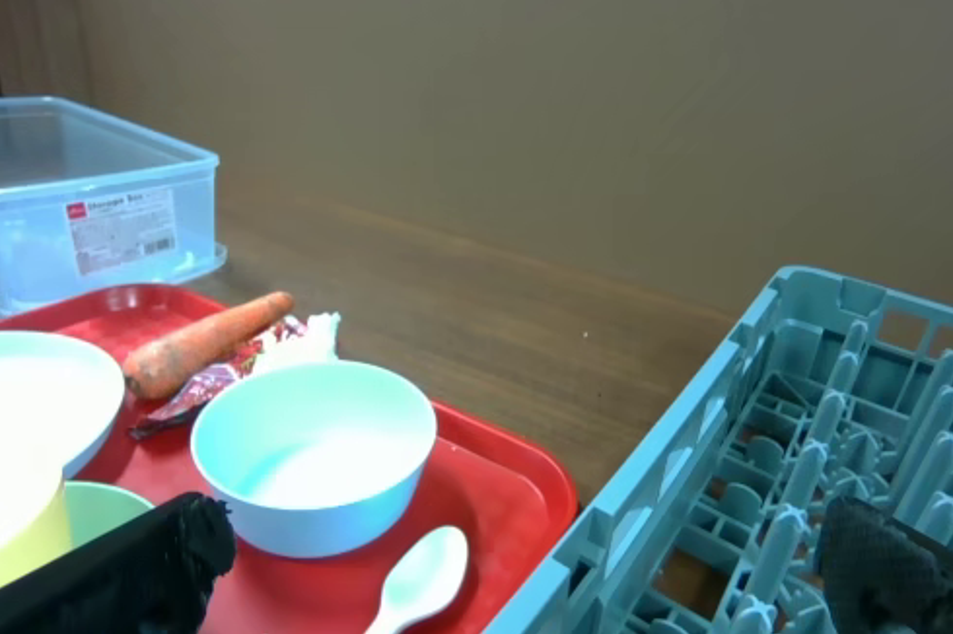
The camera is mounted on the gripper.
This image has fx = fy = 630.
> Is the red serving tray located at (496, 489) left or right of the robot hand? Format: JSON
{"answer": "left"}
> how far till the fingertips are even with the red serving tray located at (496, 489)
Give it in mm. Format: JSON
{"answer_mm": 208}
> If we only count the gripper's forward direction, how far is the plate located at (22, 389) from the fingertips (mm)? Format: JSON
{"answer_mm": 246}
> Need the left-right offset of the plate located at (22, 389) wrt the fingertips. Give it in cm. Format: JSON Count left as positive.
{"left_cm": 30}
